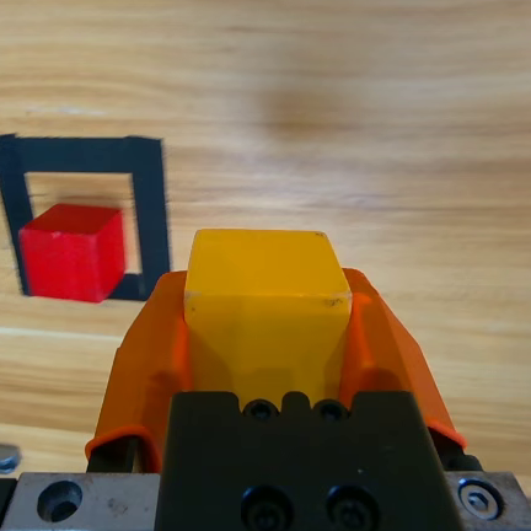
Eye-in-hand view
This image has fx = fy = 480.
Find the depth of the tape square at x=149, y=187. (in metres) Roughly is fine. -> 0.27 m.
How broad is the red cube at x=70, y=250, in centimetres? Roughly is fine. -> That'd be about 6 cm.
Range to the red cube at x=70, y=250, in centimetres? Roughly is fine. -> Its depth is about 24 cm.
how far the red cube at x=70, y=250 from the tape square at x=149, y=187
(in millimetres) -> That's roughly 55 mm.
